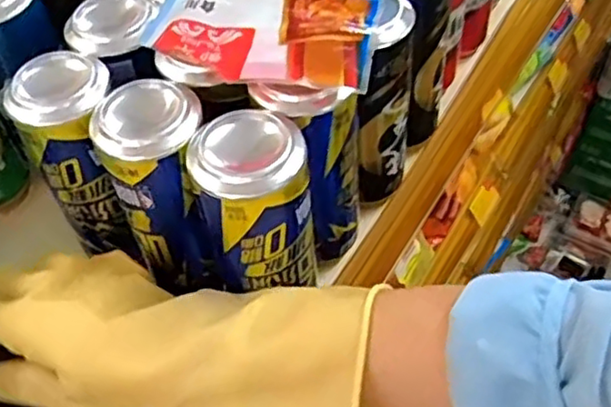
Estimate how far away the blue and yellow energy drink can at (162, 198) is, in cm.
41.8
